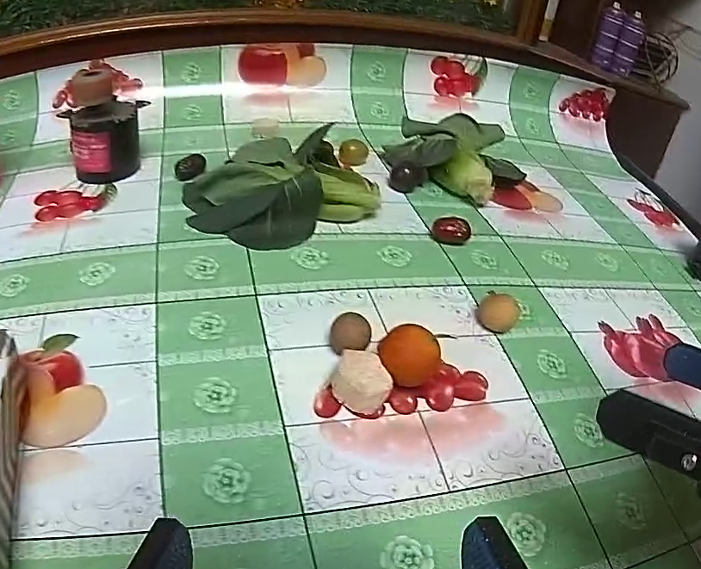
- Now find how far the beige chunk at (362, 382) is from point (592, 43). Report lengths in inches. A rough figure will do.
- ~62 in
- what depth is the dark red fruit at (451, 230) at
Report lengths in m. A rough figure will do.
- ~0.37 m
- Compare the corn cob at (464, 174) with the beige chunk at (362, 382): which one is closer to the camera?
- The beige chunk
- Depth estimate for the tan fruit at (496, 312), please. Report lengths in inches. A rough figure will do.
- ~12 in
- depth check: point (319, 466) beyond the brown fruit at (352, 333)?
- No
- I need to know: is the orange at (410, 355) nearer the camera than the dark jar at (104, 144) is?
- Yes
